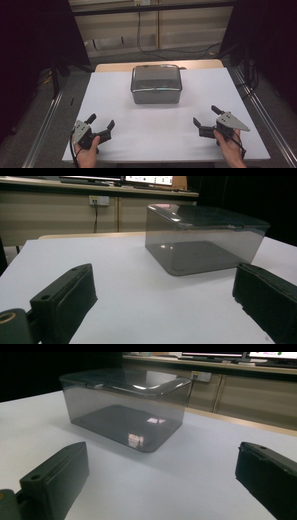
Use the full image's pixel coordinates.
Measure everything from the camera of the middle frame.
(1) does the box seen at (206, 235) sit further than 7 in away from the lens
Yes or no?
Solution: yes
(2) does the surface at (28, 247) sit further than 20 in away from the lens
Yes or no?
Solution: no
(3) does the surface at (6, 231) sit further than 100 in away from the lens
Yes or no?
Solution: no
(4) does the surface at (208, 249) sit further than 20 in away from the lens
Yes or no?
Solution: no
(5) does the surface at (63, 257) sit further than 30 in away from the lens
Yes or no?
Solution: no
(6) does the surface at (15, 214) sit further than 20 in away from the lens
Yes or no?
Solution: yes
